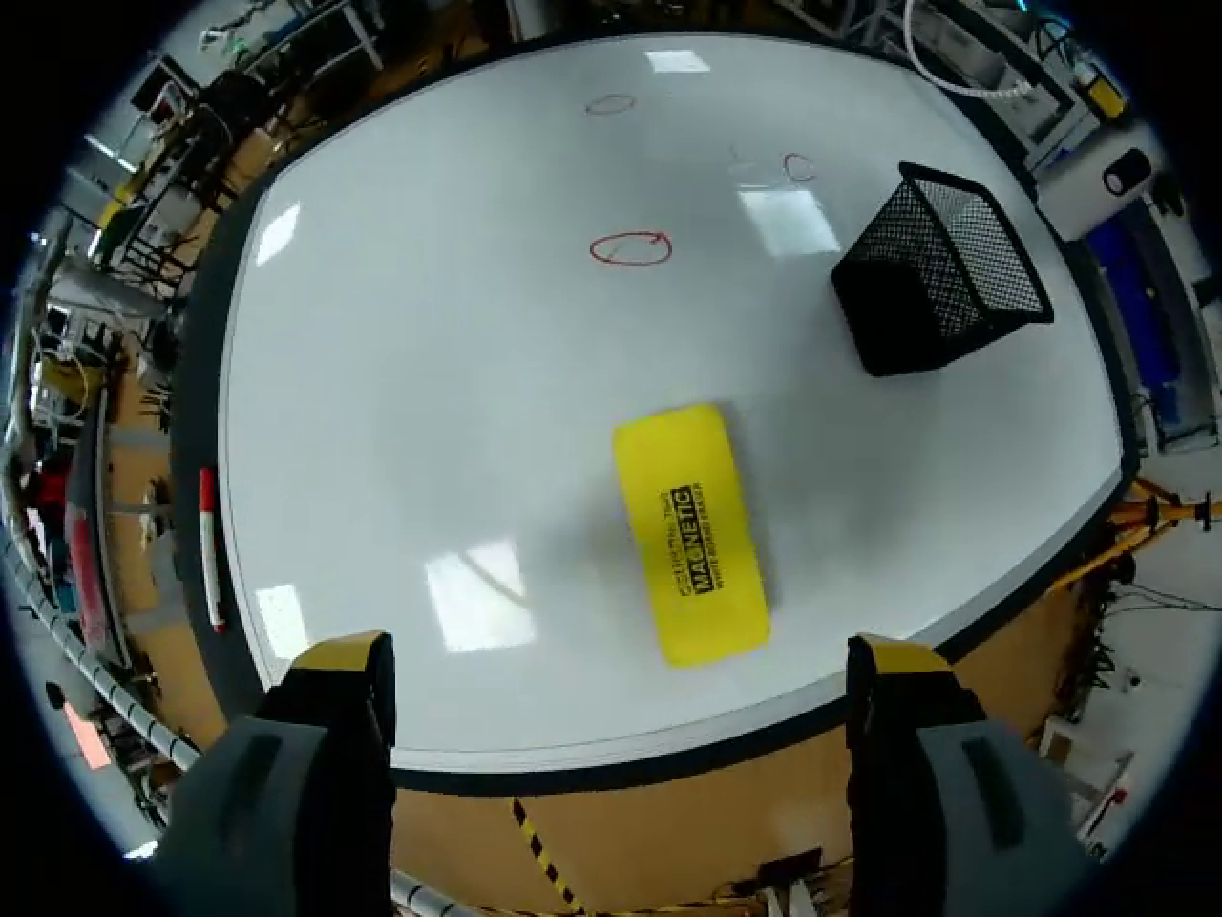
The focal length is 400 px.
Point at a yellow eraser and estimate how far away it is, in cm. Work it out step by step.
Location: (680, 488)
Endpoints: (640, 549), (747, 522)
Apparent span = √((747 - 640)² + (549 - 522)²) = 110 px
True span ≈ 4.7 cm
Distance = focal length · true span / apparent span = 400 · 4.7 / 110 = 17.1 cm
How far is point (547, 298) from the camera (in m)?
0.20
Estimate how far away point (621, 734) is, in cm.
18.0
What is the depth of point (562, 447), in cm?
19.6
